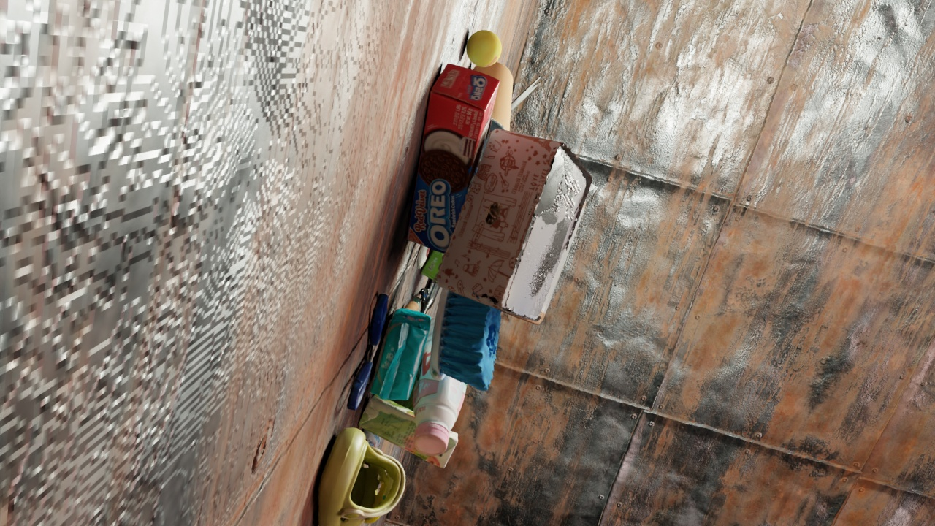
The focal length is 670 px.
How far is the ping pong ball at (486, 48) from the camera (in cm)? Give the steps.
Opposite edges: (483, 29), (483, 67)
Actual span ≈ 4.3 cm
Span in pixels = 67 - 29 = 38 px
Distance = focal length × actual span / span in pixels = 670 × 4.3 / 38 = 75.8 cm
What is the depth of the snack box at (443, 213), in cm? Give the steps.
Opposite edges: (455, 156), (422, 273)
Actual span ≈ 20.5 cm
Span in pixels = √((455 - 422)² + (273 - 156)²) = 122 px
Distance = focal length × actual span / span in pixels = 670 × 20.5 / 122 = 112.6 cm
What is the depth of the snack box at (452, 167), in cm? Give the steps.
Opposite edges: (468, 68), (421, 245)
Actual span ≈ 18.9 cm
Span in pixels = √((468 - 421)² + (245 - 68)²) = 183 px
Distance = focal length × actual span / span in pixels = 670 × 18.9 / 183 = 69.2 cm
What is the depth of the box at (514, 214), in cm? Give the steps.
Opposite edges: (547, 139), (488, 305)
Actual span ≈ 19.9 cm
Span in pixels = √((547 - 488)² + (305 - 139)²) = 176 px
Distance = focal length × actual span / span in pixels = 670 × 19.9 / 176 = 75.8 cm
